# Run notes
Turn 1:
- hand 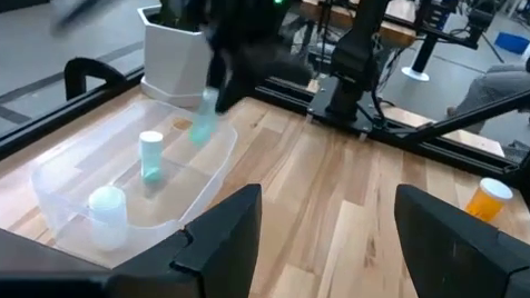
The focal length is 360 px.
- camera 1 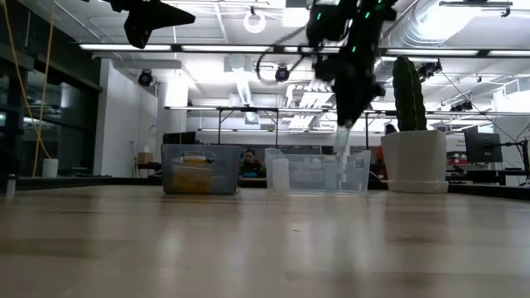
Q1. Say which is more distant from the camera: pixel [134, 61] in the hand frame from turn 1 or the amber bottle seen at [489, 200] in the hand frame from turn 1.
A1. pixel [134, 61] in the hand frame from turn 1

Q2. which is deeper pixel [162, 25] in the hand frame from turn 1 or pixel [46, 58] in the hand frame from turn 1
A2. pixel [46, 58] in the hand frame from turn 1

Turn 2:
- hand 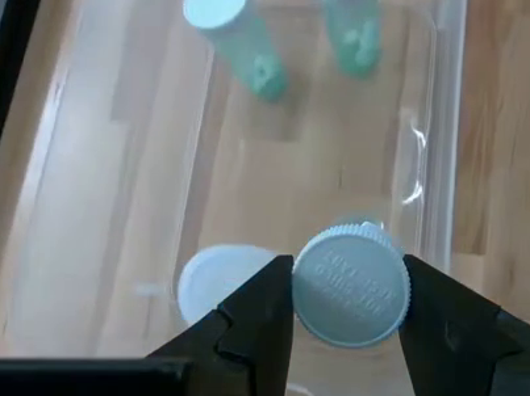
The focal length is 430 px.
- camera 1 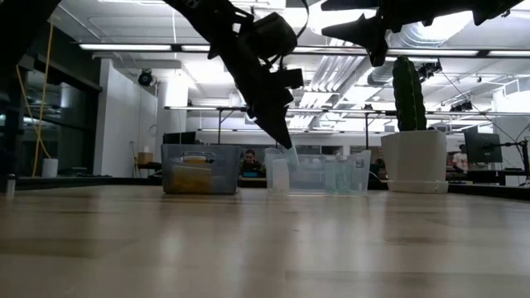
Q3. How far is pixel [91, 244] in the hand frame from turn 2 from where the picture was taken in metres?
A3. 0.24 metres

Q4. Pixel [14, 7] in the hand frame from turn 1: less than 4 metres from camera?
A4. yes

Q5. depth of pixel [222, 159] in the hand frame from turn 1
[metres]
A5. 0.55 metres

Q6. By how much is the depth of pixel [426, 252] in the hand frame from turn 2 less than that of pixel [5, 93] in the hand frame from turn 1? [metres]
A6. 1.92 metres

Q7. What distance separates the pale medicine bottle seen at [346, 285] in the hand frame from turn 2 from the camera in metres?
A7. 0.09 metres

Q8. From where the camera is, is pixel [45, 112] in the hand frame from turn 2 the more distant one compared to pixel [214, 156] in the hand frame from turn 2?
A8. yes

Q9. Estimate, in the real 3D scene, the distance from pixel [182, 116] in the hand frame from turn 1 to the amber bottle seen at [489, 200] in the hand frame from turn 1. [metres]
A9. 0.50 metres

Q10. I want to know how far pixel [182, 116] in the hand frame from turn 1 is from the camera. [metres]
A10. 0.62 metres

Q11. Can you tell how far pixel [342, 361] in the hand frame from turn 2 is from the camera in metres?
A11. 0.18 metres

